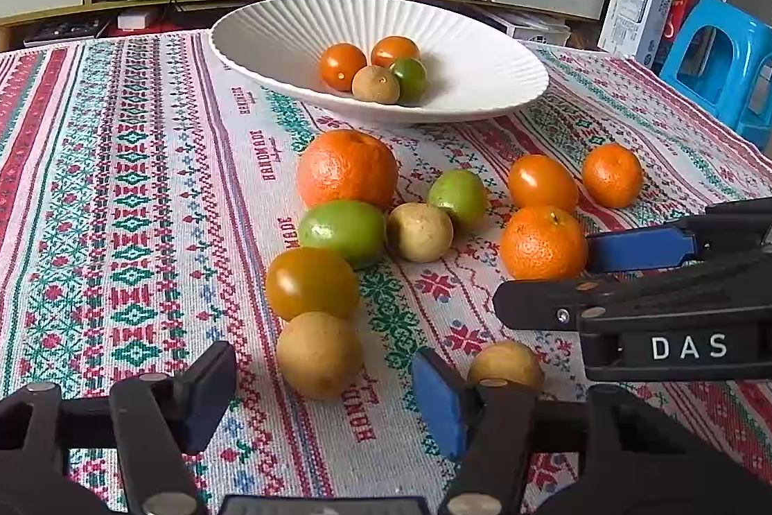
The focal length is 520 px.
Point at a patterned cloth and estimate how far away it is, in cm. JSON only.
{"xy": [71, 215], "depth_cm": 21.3}
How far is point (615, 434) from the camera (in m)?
0.072
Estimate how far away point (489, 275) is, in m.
0.208
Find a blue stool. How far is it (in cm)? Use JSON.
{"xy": [745, 46], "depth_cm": 98.9}
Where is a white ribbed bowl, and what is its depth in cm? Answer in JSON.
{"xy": [483, 74], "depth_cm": 31.8}
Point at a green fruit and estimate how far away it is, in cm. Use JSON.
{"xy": [348, 227], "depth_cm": 19.2}
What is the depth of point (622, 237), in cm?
18.9
